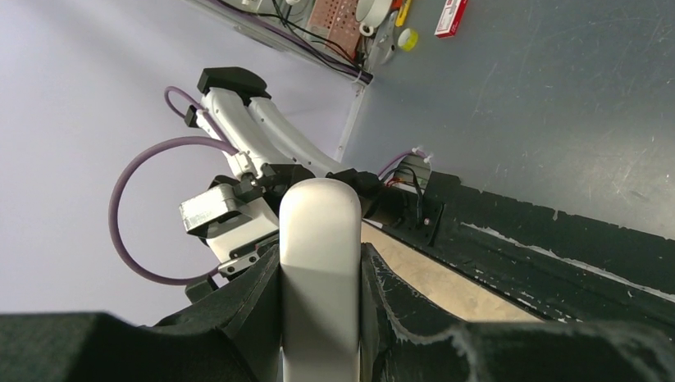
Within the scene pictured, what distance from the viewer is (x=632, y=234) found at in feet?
1.038

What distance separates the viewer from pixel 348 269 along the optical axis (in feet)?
0.388

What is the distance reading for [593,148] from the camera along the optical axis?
36.6 cm

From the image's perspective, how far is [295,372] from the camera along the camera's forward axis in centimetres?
12.2

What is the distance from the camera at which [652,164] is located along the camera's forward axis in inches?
12.53

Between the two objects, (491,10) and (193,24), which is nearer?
(491,10)

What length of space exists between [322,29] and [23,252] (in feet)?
2.499

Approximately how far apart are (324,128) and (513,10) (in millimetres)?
445

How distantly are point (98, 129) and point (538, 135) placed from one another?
0.696 metres

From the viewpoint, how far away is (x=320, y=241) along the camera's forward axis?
0.117 meters

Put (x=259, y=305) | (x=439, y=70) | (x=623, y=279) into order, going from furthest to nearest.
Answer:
1. (x=439, y=70)
2. (x=623, y=279)
3. (x=259, y=305)

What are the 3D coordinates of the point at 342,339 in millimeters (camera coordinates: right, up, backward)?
(2, -51, -121)

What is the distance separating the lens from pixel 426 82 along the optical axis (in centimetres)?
63.8

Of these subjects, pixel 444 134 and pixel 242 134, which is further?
pixel 444 134

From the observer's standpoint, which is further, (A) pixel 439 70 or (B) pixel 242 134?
(A) pixel 439 70

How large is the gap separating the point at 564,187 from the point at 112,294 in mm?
779

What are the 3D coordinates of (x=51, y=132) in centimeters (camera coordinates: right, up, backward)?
(-48.1, 9.8, -59.4)

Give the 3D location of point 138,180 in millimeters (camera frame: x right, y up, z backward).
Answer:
(-375, 19, -665)

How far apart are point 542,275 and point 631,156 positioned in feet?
0.480

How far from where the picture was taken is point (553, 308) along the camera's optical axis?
14.19 inches

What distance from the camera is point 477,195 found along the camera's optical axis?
0.473 m

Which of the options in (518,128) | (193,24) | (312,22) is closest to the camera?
(518,128)

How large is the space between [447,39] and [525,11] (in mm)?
147
